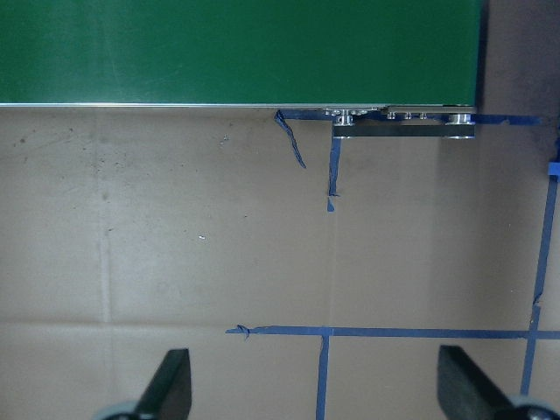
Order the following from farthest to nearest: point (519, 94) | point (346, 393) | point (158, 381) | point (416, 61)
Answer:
point (346, 393)
point (519, 94)
point (416, 61)
point (158, 381)

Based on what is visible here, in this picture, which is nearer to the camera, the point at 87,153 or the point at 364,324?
the point at 87,153

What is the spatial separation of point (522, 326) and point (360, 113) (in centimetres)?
31.8

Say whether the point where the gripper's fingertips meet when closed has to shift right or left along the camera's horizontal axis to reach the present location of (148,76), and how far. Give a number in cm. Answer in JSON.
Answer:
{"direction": "left", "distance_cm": 12.7}

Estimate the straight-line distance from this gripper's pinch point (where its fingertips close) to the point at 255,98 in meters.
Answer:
0.25

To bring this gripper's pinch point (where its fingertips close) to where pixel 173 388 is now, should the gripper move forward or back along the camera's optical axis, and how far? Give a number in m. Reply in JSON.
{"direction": "back", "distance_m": 0.036}

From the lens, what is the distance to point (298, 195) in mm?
438

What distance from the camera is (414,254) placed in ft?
1.48

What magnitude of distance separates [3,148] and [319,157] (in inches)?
13.16

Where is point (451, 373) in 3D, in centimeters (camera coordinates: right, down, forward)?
(5.5, 5.3, 13.3)

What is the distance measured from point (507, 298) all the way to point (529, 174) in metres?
0.14

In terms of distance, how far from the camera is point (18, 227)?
0.44 metres

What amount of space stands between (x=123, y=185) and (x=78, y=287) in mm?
127

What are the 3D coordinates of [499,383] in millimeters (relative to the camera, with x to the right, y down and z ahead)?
(255, 204, 475)

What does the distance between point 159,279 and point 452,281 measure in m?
0.33

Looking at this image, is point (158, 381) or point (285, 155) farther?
point (285, 155)

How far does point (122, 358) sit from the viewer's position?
466 millimetres

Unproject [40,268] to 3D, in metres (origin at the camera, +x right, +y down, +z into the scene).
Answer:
(-0.266, 0.064, 0.448)

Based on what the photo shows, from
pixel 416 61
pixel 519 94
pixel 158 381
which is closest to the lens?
pixel 158 381

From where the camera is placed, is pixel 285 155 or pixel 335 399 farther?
pixel 335 399

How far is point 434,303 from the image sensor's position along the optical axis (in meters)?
0.46

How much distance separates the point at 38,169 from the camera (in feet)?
1.41

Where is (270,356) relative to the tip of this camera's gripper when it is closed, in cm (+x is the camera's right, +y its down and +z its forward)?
(-2.4, 11.1, 30.7)

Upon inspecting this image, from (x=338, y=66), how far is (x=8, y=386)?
0.51 m

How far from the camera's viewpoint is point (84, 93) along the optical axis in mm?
352

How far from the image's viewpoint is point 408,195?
17.31 inches

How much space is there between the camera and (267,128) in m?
0.43
